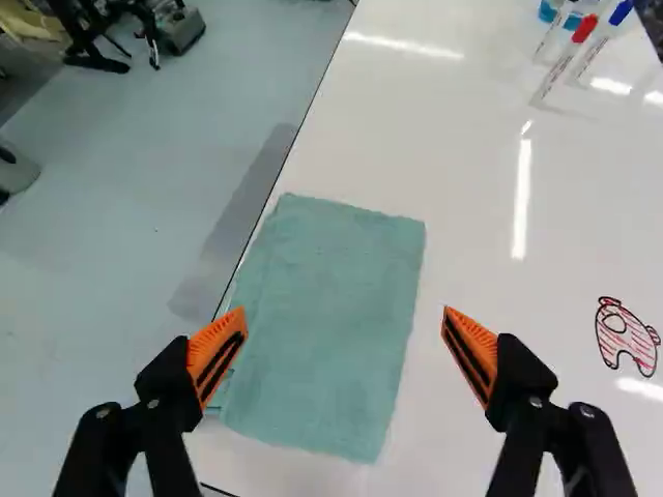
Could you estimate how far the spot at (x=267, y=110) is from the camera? 147.3 cm
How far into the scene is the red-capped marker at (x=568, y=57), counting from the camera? 31.6 cm
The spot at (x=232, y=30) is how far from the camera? 180.9 cm
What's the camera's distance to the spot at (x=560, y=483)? 19.6 cm
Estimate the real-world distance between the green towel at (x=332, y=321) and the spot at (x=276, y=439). 10.8 cm
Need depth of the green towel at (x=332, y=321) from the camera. 24.5 cm
